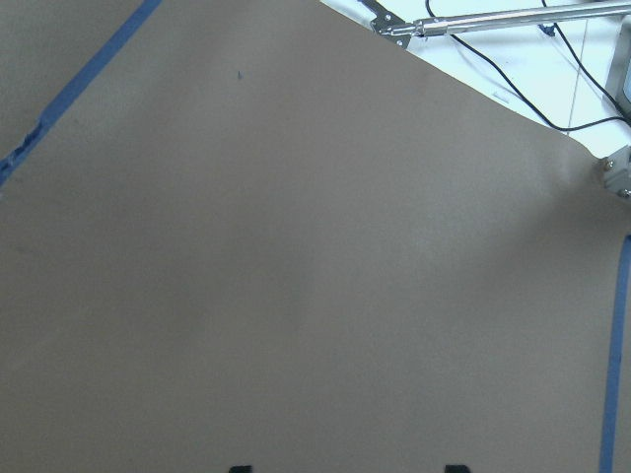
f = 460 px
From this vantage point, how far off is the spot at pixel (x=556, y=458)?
Approx. 11 inches
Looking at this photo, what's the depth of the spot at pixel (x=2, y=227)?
Approx. 10 inches
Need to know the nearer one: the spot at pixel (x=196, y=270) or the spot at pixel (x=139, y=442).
The spot at pixel (x=139, y=442)
